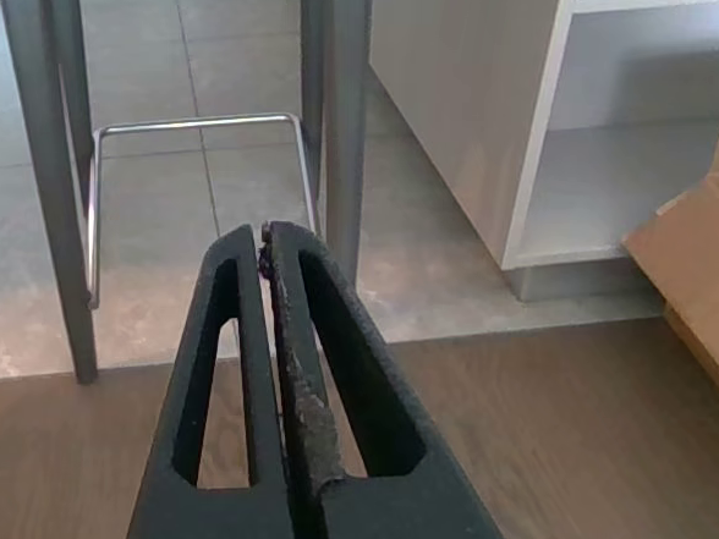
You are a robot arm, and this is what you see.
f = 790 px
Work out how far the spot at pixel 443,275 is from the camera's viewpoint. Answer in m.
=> 1.261 meters
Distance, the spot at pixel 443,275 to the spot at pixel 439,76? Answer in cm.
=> 31.0 centimeters
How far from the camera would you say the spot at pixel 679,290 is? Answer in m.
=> 1.009 meters
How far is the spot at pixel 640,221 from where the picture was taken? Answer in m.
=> 1.176 meters
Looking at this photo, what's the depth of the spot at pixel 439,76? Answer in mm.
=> 1271 millimeters
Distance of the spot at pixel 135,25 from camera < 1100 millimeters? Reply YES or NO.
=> NO
